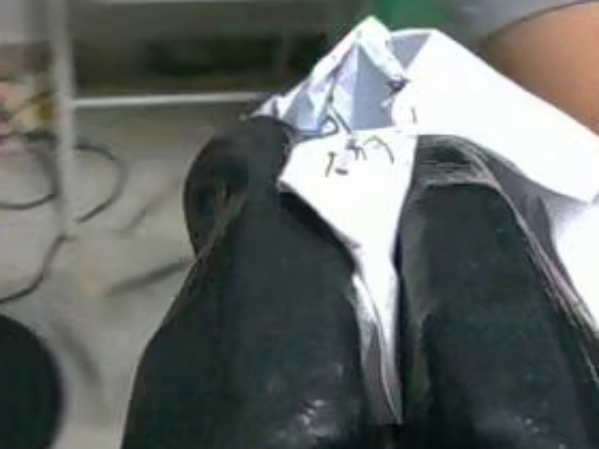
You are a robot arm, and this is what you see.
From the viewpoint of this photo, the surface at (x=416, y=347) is 0.064 meters away.
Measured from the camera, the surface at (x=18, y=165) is 1.299 meters away.
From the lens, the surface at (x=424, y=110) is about 0.092 meters away.
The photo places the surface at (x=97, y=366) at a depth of 1.048 meters.
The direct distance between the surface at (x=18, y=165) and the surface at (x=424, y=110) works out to 1.285 meters.
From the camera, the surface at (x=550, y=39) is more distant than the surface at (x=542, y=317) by 0.521 meters.
